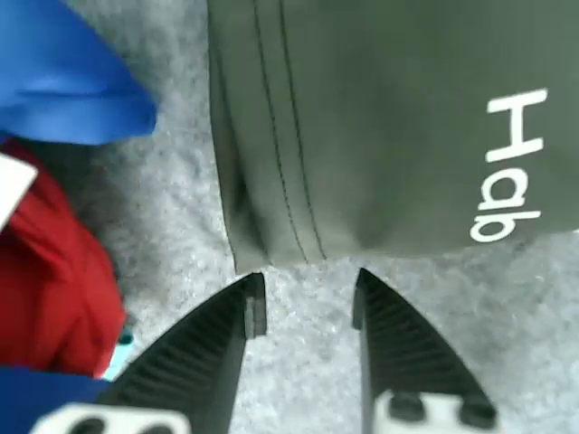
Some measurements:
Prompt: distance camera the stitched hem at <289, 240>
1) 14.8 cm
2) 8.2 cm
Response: 1)

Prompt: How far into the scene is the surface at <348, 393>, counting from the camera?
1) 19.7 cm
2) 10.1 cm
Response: 1)

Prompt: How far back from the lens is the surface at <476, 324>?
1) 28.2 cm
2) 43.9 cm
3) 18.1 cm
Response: 3)

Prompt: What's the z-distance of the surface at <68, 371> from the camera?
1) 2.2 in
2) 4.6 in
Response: 2)

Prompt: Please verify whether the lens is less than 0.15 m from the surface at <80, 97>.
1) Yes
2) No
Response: 1)

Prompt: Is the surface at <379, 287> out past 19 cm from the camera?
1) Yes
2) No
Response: 2)

